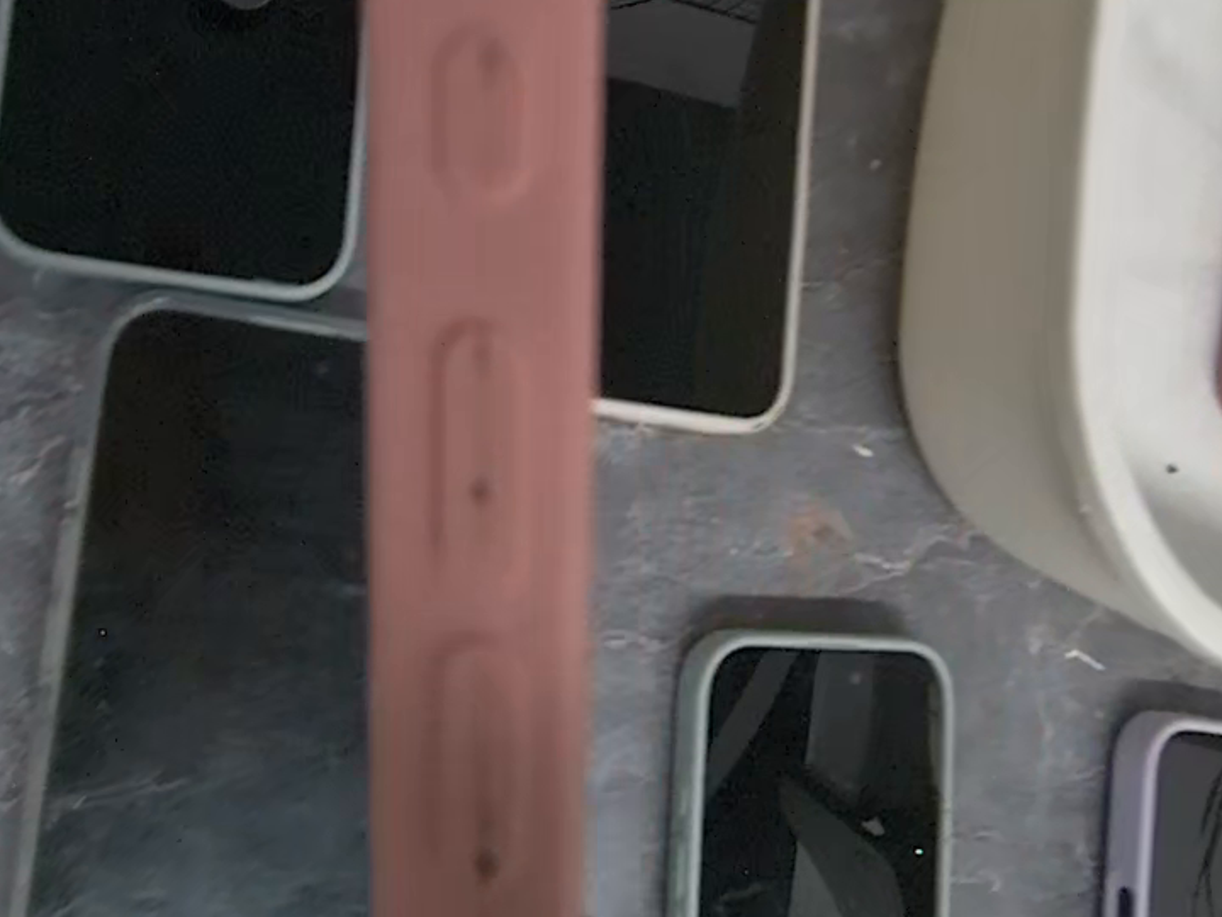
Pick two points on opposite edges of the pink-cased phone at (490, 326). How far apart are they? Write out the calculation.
Actual size ≈ 1.0 cm
Edge pixels: (369, 326), (596, 326)
Size in pixels = 596 − 369 = 227 px
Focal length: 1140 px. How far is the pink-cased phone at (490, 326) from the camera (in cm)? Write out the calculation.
Distance = focal length × actual size ÷ size in pixels = 1140 × 1.0 ÷ 227 = 5.0 cm
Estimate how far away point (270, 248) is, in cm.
23.2
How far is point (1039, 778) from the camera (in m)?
0.305
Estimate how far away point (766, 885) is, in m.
0.261
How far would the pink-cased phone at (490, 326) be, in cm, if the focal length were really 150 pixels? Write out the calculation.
Distance = focal length × actual size ÷ size in pixels = 150 × 1.0 ÷ 227 = 0.7 cm
